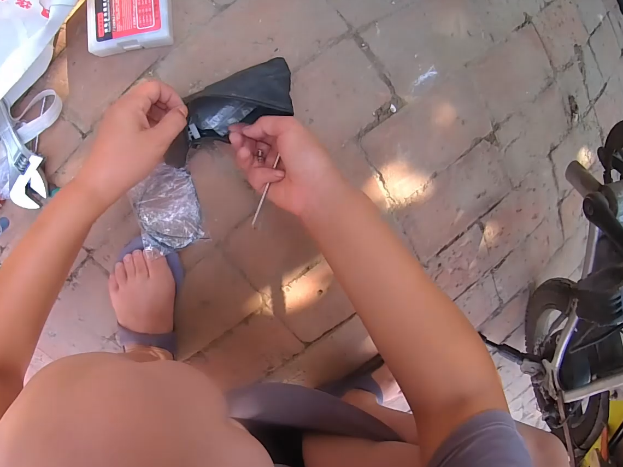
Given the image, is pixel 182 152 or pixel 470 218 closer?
pixel 182 152

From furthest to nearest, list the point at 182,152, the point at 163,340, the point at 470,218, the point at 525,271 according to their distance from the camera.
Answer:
1. the point at 525,271
2. the point at 470,218
3. the point at 163,340
4. the point at 182,152

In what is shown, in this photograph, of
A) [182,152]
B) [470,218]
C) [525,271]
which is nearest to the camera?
[182,152]

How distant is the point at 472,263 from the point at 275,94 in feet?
1.508

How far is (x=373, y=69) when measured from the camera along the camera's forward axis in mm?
415

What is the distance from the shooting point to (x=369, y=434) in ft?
1.187

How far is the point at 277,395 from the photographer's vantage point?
0.349 metres

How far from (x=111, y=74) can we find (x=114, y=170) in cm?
19.2

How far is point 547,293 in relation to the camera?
57.3cm

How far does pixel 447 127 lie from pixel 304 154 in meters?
0.307

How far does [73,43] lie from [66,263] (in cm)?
30.1

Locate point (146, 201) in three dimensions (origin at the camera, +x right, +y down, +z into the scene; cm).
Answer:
(-20.2, -4.4, 38.1)

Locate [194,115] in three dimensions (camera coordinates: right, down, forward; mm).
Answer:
(-127, -141, 355)

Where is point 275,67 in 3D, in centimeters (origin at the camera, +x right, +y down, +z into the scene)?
(-3.1, -18.9, 34.8)

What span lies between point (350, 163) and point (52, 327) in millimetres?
551

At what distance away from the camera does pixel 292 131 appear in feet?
0.930

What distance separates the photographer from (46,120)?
11.98 inches

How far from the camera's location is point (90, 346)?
18.07 inches

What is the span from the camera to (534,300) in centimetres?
63.3

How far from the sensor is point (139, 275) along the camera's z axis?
0.397 meters

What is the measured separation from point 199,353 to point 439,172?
48.7 centimetres

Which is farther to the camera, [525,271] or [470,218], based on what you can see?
[525,271]
